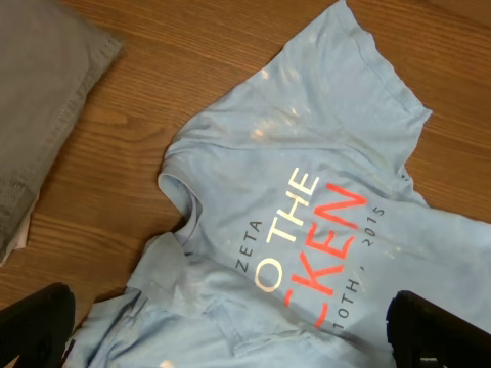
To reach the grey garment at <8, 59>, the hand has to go left.
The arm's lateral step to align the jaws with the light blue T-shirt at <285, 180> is 6cm to the right.
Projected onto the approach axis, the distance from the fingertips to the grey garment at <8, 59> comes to 22cm.
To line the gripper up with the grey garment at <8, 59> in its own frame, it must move 5cm up.
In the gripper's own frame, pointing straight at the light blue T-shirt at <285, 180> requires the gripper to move down.
